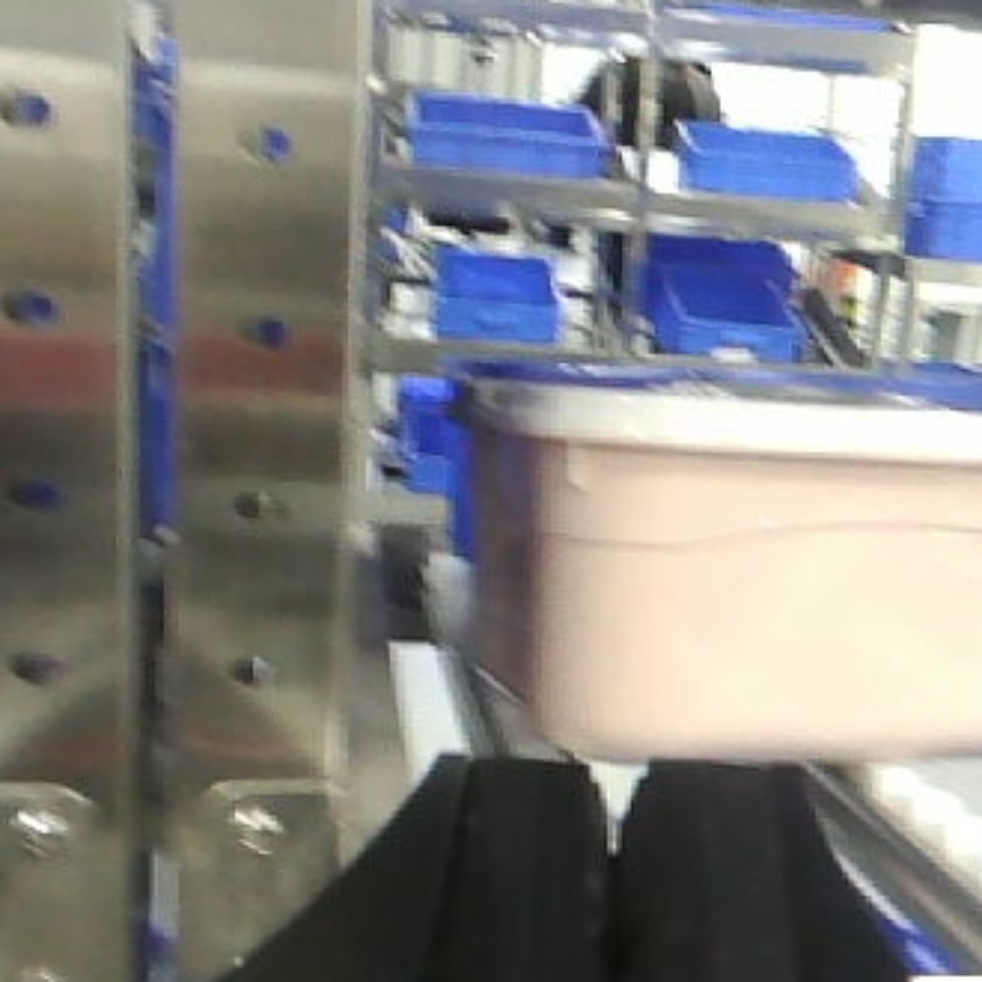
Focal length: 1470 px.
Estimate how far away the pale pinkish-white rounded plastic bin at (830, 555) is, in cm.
61.4
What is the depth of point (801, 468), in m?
0.586
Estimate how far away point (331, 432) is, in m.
0.415
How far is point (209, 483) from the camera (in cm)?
41.5
